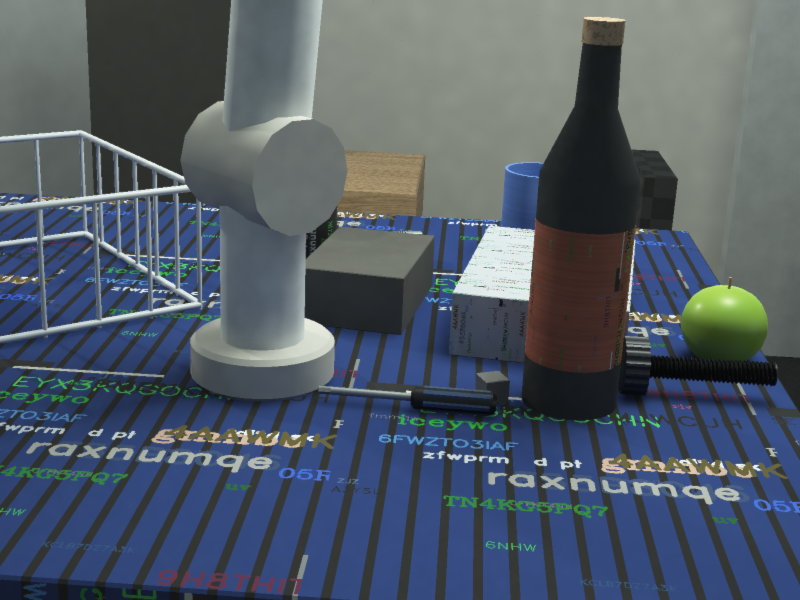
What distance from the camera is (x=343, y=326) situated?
1091 millimetres

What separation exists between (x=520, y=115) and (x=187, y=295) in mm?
3149

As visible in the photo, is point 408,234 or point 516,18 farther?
point 516,18

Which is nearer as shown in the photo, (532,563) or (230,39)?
(532,563)

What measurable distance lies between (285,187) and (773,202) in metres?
2.61

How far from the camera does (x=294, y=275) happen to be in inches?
36.63

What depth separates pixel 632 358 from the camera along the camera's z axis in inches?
37.32

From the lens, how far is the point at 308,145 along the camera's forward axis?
886 millimetres

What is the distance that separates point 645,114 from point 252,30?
127.48 inches

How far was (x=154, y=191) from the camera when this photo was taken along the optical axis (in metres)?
1.06

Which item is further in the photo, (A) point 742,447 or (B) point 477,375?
(B) point 477,375

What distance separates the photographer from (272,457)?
83.8 centimetres

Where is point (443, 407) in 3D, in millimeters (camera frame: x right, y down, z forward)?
(34, 83, 915)

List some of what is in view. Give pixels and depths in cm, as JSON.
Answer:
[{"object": "bolt", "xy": [685, 369], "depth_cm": 95.9}, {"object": "screwdriver", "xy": [430, 398], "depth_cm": 91.5}]

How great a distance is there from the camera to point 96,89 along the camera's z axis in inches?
107.92

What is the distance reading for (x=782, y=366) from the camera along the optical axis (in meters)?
3.31

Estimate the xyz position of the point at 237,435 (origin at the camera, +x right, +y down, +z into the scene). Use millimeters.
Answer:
(-119, 99, 870)

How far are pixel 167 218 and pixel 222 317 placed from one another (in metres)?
0.51
